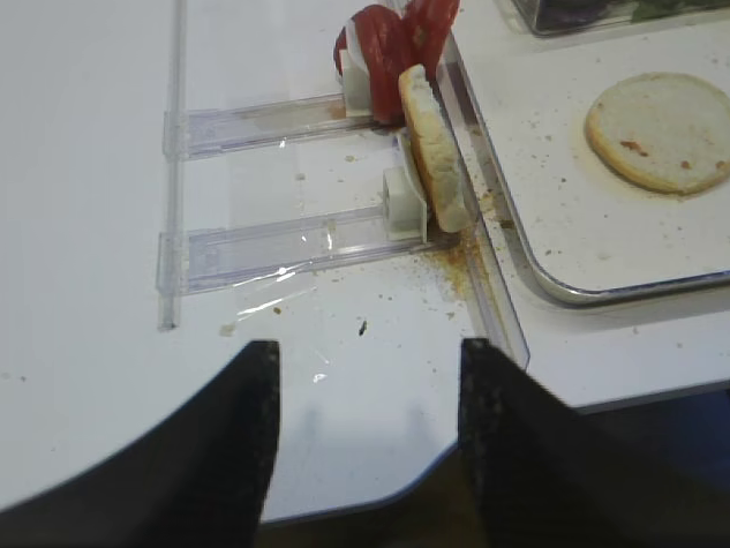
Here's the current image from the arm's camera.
[request] Looking at this photo, is the surface at 27,443 farther from the camera than the surface at 14,27? (yes/no)
[reply] no
[request] distance from camera to the surface at 204,216? Reply in plain English.
[reply] Roughly 0.345 meters.
[request] Give me the range from the camera to the surface at 493,159. Reply in plain English.
[reply] About 0.336 meters from the camera.
[request] What distance separates the surface at 114,144 from the camera? Reply in plain English.
[reply] It's 0.379 meters away.
[request] In this image, which is closer: the surface at 659,297 or the surface at 107,203? Reply in plain English.
[reply] Going with the surface at 659,297.
[request] Estimate how far the surface at 659,297 lies from the surface at 493,159 in the physical scene. Reply in plain English.
[reply] 0.118 meters or so.
